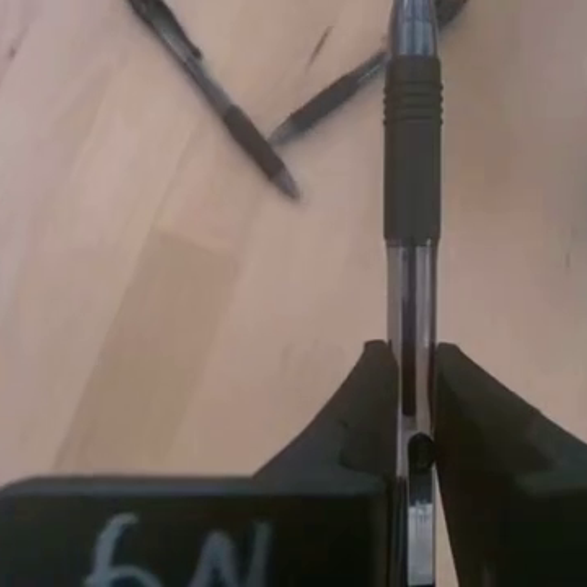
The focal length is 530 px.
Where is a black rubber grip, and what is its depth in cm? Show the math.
Location: (413, 72)
Endpoints: (411, 245), (414, 57)
Apparent span = √((414 − 411)² + (245 − 57)²) = 188 px
Physical span ≈ 3.3 cm
Depth = focal length × physical span / apparent span = 530 × 3.3 / 188 = 9.3 cm
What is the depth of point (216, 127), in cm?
26.7
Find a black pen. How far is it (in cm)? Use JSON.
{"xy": [170, 30], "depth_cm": 26.7}
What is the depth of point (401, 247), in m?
0.096
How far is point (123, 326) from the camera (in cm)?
24.8
